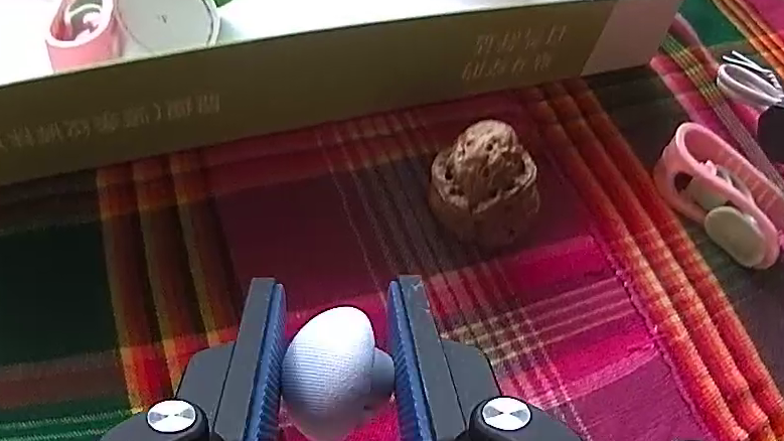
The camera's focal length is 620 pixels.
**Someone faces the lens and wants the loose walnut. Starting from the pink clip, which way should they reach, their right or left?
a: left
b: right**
b

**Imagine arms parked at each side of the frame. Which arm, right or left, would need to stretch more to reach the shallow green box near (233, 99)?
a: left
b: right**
b

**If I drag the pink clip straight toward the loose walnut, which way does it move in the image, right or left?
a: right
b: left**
b

